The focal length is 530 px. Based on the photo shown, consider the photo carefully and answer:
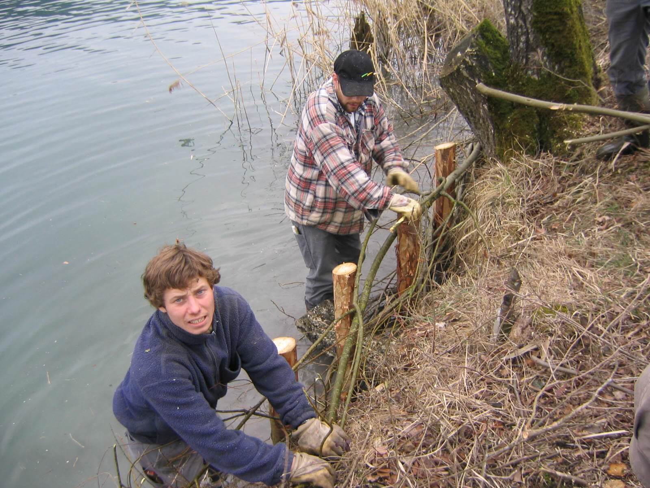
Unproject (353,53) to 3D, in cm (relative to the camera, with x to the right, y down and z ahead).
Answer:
(18, -123, 343)

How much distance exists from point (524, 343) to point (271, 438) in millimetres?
1655

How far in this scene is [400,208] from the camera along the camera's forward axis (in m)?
3.53

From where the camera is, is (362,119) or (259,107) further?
(259,107)

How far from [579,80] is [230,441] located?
348 cm

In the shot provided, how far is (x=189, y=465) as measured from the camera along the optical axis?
2.77 meters

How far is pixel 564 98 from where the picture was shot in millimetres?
4039

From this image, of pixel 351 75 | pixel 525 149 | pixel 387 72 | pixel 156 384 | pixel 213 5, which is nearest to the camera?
pixel 156 384

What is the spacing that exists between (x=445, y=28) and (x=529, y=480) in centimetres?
788

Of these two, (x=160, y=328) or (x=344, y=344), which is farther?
(x=344, y=344)

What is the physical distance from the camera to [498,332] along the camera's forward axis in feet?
9.45

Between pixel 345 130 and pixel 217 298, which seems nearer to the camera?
pixel 217 298

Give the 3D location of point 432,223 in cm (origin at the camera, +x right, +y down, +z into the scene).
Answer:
(91, -17, 452)

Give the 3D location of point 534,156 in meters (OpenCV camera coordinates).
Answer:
(1.63, -0.68, 4.15)

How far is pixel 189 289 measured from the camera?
7.59 feet

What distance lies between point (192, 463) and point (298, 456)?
0.63 m

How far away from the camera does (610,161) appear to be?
3.85m

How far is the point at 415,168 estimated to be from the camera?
511 centimetres

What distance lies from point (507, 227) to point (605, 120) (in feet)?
3.88

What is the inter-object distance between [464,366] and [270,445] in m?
1.04

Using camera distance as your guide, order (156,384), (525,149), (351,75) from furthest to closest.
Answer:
1. (525,149)
2. (351,75)
3. (156,384)

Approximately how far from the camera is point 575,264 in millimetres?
3193

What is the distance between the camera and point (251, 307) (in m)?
5.27
